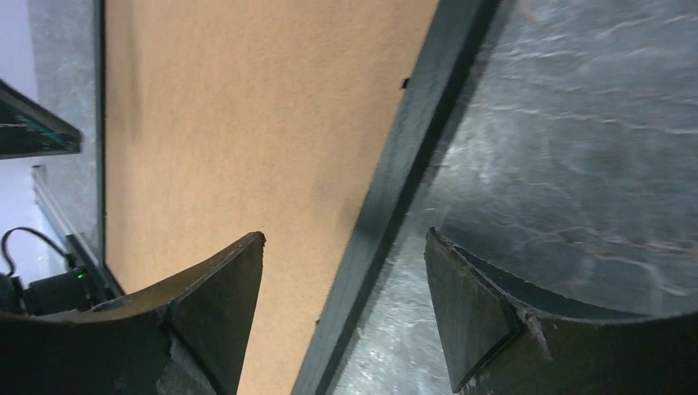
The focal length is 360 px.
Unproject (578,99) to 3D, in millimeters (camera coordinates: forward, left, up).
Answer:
(112, -73, 31)

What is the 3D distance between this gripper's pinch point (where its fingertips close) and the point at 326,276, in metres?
0.05

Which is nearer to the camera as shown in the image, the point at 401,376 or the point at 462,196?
the point at 462,196

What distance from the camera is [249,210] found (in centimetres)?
22.1

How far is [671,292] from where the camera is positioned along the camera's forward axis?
0.10 metres

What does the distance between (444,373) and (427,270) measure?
54 mm

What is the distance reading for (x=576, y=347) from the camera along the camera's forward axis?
0.05 metres

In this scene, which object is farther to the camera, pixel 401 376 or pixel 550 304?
pixel 401 376

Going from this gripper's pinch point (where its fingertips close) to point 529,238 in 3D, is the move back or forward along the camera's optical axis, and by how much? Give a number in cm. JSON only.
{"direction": "back", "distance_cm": 2.1}

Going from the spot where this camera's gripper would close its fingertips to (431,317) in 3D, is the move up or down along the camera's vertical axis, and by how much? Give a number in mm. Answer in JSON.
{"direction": "down", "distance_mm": 37}

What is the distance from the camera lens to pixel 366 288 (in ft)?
0.58

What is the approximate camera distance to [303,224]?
0.631 feet

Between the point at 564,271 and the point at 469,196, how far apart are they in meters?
0.04

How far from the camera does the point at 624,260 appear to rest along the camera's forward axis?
111 millimetres

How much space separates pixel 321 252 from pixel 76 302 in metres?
0.45

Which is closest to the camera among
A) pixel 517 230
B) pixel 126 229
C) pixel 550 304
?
pixel 550 304

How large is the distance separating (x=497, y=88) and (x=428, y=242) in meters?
0.06

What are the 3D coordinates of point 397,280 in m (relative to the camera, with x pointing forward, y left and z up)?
(0.169, -0.024, -0.039)

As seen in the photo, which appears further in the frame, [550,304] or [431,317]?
[431,317]

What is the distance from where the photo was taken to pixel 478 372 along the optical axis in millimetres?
88

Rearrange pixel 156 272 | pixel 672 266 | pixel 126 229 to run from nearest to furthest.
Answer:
pixel 672 266 → pixel 156 272 → pixel 126 229

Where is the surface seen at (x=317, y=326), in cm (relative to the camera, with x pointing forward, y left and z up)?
(19.8, 1.7, -7.1)

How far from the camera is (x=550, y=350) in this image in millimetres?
57

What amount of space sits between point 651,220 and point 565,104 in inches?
1.70

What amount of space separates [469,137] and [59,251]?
694 mm

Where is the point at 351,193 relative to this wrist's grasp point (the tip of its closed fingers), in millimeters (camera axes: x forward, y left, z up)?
(19, -3, 19)

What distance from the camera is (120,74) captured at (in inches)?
12.70
